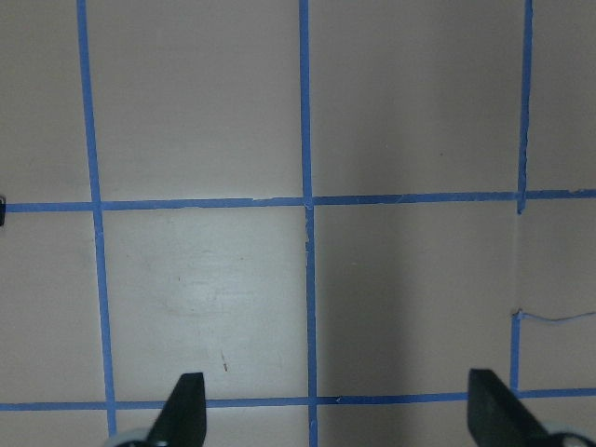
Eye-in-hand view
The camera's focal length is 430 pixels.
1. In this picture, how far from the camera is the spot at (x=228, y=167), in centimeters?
48.5 cm
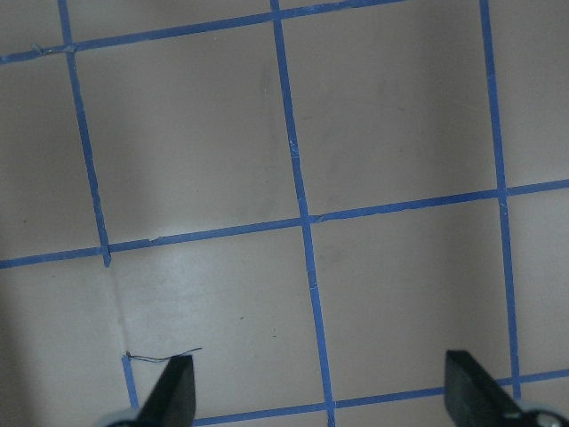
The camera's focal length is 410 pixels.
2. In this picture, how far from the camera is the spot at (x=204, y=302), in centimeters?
51.3 cm
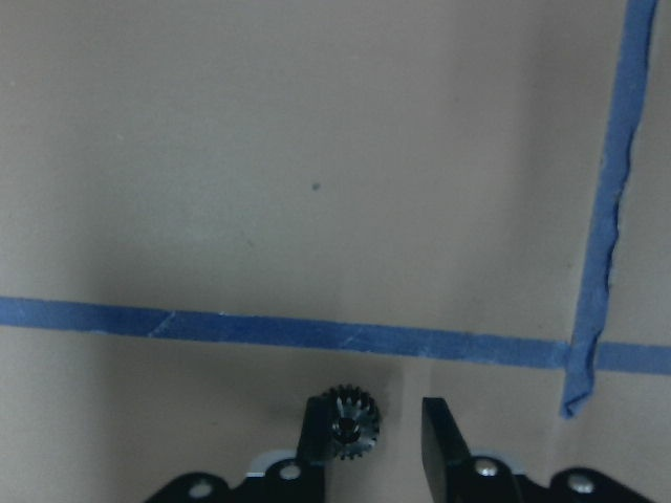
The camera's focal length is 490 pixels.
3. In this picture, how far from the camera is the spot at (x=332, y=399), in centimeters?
16.1 cm
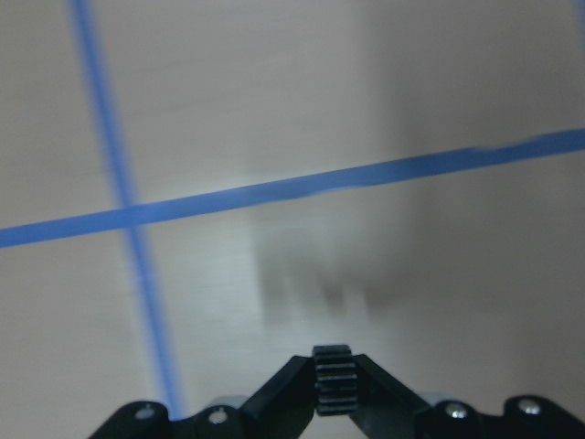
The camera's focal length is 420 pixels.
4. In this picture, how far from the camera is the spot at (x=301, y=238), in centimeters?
20.8 cm
